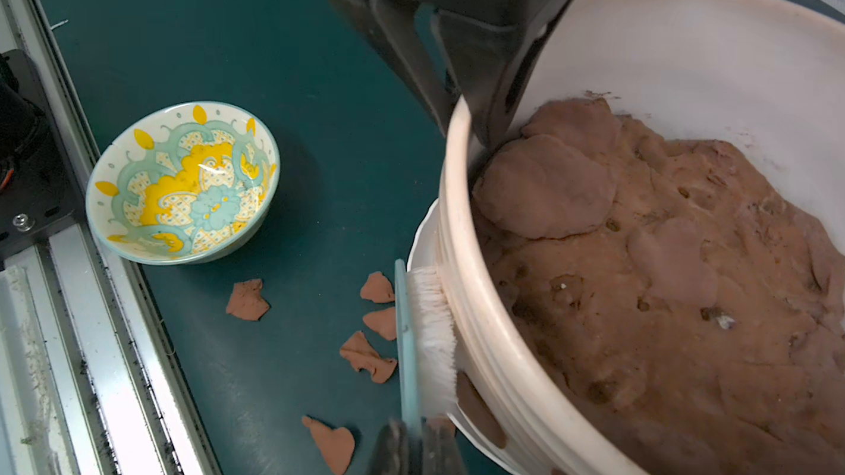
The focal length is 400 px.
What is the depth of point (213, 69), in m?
0.40
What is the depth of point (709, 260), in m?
0.19
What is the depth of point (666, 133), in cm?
22.7
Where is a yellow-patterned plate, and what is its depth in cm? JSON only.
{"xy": [186, 176], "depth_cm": 32.8}
